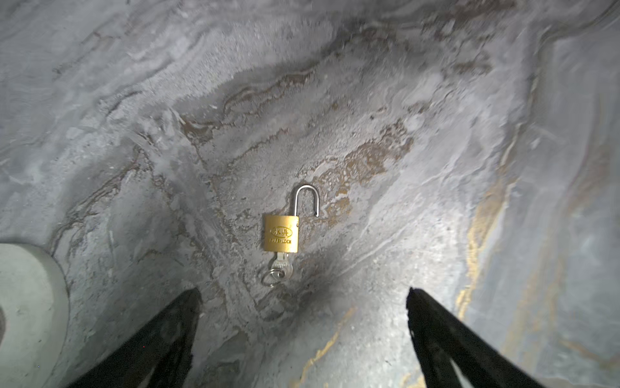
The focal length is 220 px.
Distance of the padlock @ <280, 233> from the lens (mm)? 154
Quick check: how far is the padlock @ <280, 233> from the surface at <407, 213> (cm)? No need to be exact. 9
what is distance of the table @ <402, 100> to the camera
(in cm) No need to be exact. 18
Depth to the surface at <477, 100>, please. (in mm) 174
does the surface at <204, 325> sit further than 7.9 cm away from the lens Yes.
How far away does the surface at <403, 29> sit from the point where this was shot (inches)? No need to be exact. 8
